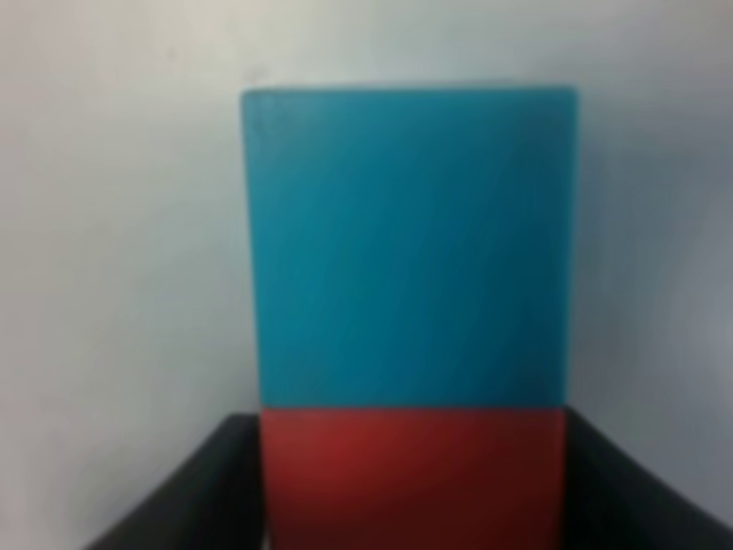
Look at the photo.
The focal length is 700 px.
**Question:** What depth does the camera see pixel (450, 449) at? Roughly is fine. Tell me briefly.
**Answer:** It's roughly 4 inches from the lens.

**Question:** which one closer to camera, the blue cube at (409, 245) or pixel (40, 273)? Tell me briefly.
**Answer:** Going with the blue cube at (409, 245).

**Question:** Pixel (12, 345) further away than pixel (493, 332)? (Y/N)
**Answer:** Y.

**Question:** Distance from pixel (40, 273) to the red cube at (412, 474)? Roughly is fine. Tell me briefly.
**Answer:** I'd say 3 inches.

